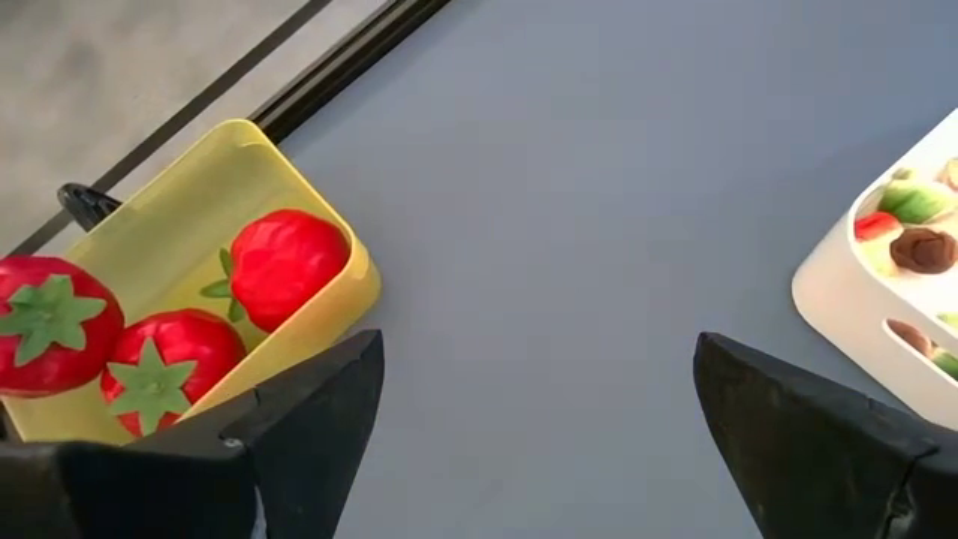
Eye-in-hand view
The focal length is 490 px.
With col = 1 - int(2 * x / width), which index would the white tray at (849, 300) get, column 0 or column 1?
Column 0

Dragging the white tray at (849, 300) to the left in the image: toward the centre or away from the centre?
Toward the centre

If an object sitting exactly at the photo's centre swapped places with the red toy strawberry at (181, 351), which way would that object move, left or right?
Left

